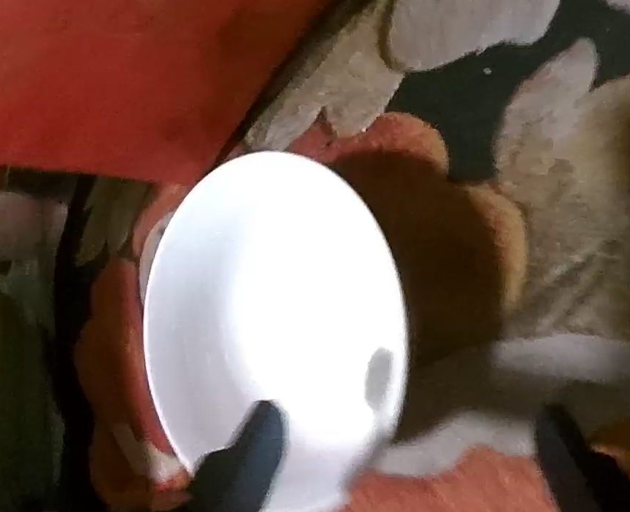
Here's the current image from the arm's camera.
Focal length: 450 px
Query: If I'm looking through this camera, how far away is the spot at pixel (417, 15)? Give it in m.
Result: Somewhere near 0.184 m.
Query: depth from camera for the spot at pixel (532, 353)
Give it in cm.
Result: It's 13.1 cm away.
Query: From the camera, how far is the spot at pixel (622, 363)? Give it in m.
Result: Maybe 0.111 m.
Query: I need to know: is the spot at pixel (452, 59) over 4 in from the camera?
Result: yes
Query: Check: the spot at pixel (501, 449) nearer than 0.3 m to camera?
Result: yes
